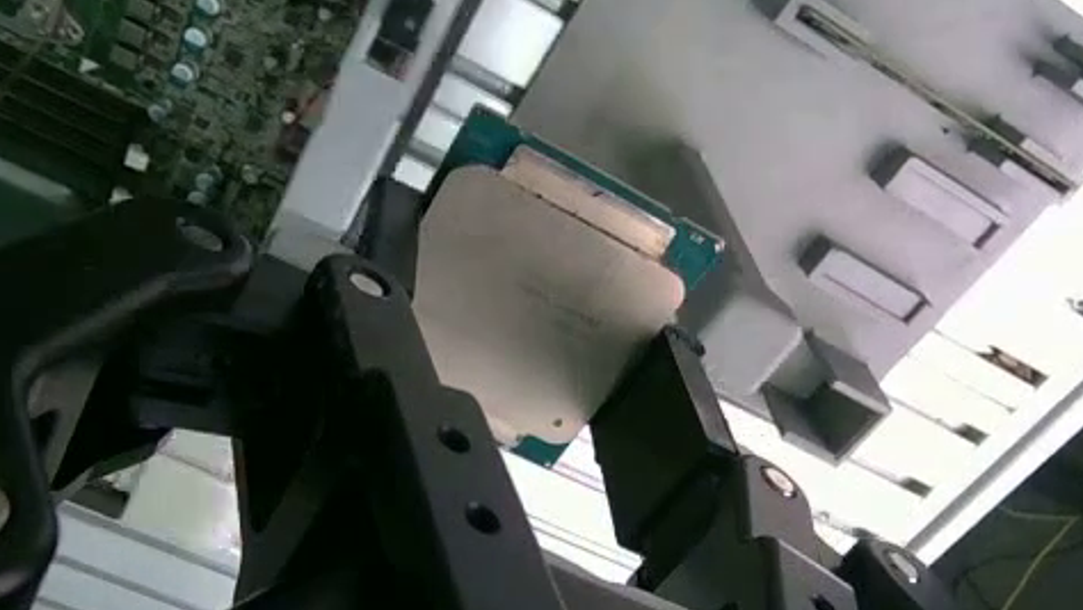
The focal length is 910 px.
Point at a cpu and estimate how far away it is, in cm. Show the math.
Pixel: (549, 314)
Opposite edges: (418, 233), (637, 356)
Apparent size = √((637 - 418)² + (356 - 233)²) = 251 px
True size ≈ 4.2 cm
Depth = focal length × true size / apparent size = 910 × 4.2 / 251 = 15.2 cm
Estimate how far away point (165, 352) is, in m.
0.103
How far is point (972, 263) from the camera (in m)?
0.396
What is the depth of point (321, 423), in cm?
9.7
